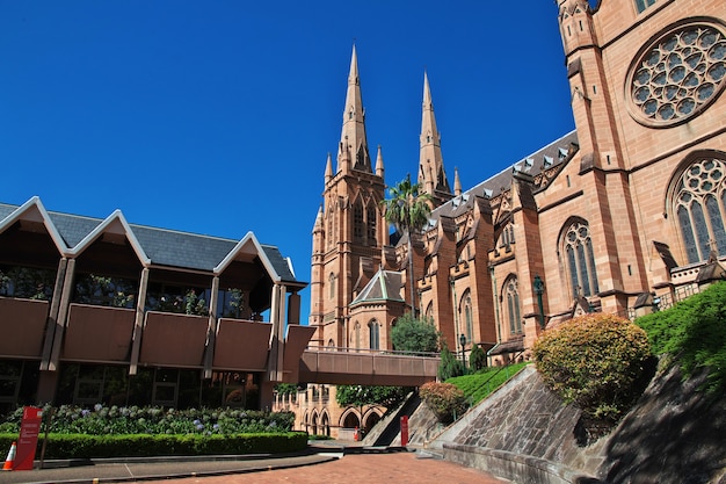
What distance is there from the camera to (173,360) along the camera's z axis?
65.3 feet

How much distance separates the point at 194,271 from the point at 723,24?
2534 centimetres

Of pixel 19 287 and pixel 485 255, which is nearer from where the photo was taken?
pixel 19 287

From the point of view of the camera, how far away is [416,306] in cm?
4644

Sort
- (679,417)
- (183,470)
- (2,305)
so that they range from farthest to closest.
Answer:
(2,305)
(183,470)
(679,417)

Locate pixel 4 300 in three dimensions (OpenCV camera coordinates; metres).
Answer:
(-12.41, 2.01, 17.55)

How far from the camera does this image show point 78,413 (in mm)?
16531

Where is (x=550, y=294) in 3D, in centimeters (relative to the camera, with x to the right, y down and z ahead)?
(1044, 291, 2827)

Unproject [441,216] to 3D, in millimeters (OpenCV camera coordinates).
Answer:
(7262, -2367, 47062)

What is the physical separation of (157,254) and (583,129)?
21.4 meters

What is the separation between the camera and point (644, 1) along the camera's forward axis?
84.3 feet

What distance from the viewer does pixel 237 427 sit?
61.1 ft

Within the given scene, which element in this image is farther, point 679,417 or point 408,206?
point 408,206

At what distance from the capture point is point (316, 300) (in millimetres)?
62219

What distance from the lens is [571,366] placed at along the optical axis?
11734 mm

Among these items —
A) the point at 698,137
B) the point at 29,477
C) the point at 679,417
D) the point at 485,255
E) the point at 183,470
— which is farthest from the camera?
the point at 485,255

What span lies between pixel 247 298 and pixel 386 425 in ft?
48.1

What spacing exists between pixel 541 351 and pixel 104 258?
58.6 feet

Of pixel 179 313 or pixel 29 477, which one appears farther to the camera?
pixel 179 313

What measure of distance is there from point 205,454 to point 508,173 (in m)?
42.5

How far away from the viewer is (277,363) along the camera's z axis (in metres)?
21.7

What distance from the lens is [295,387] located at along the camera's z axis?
59312mm

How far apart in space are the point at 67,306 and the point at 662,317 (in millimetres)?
19451
